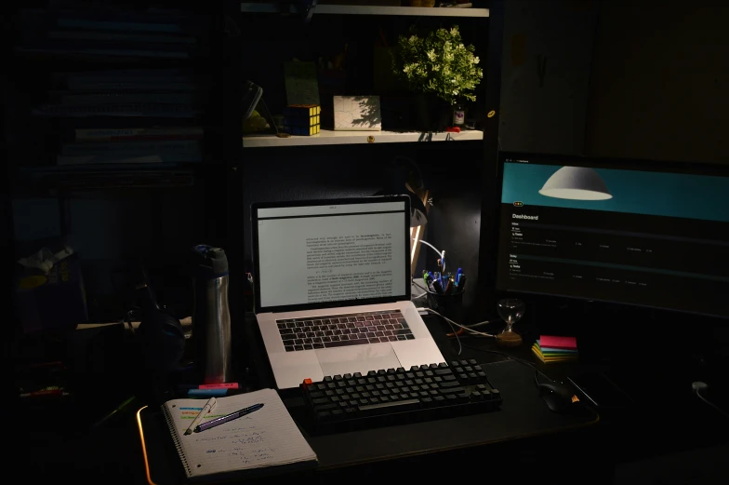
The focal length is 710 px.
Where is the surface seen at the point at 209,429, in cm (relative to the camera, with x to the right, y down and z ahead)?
(-30, 36, 137)

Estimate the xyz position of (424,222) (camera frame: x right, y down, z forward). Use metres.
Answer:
(0.17, -0.06, 2.01)

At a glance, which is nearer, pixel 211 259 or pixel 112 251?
pixel 211 259

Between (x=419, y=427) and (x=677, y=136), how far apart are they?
113 centimetres

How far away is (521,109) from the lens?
89.3 inches

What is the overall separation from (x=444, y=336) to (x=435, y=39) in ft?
2.50

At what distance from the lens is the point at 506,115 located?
7.43 feet

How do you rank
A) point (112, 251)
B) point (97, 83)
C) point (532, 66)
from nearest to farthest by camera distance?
point (97, 83)
point (112, 251)
point (532, 66)

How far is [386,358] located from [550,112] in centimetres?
107

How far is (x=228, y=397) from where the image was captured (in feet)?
4.88

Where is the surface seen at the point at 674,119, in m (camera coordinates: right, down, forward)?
(0.86, -0.34, 1.96)

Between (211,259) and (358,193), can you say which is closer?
(211,259)

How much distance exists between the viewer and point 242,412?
142cm

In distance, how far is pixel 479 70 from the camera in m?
1.82

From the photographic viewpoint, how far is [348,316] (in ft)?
6.02

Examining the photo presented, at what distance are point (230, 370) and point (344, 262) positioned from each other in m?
0.43

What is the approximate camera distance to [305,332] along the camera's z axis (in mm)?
1754

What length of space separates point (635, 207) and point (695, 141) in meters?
0.37

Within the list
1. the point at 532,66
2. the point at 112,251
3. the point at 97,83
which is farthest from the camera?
the point at 532,66

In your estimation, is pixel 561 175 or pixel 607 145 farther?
pixel 607 145

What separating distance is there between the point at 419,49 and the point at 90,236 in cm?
98

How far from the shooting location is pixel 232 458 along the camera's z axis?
1274mm

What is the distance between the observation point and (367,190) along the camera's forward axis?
7.20 feet
